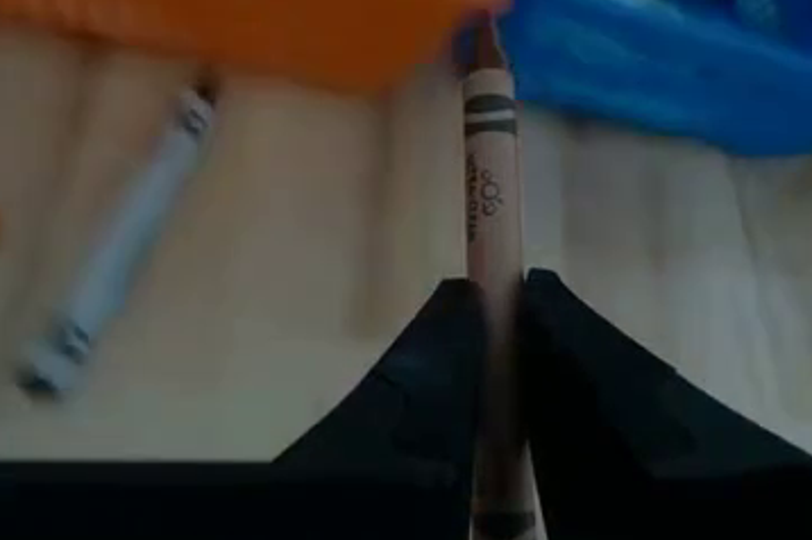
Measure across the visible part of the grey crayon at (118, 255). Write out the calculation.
Actual span ≈ 8.6 cm
Endpoints: (33, 396), (219, 90)
Span in the image = √((219 − 33)² + (396 − 90)²) = 358 px
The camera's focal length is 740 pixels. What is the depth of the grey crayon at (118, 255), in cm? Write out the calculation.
Distance from the camera = focal length × actual span / span in the image = 740 × 8.6 / 358 = 17.8 cm
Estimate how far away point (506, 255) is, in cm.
10.3
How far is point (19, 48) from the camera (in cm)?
18.2
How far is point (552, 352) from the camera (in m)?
0.083
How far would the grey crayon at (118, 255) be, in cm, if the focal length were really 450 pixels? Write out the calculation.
Distance from the camera = focal length × actual span / span in the image = 450 × 8.6 / 358 = 10.8 cm
